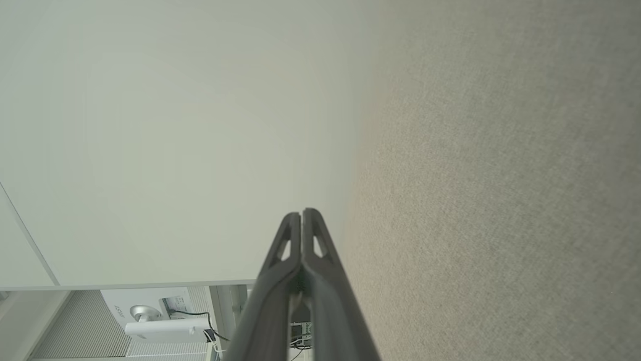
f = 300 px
3D dist point [492, 360] to point [94, 282]:
115.8 cm
point [218, 233] ↔ point [570, 344] distance:
88.4 cm
closer to viewer point [232, 38] vs point [149, 229]:
point [232, 38]
larger camera distance point [570, 344] or point [94, 282]:
point [94, 282]
point [492, 360]-to-point [262, 200] depth gap:
67.5 cm
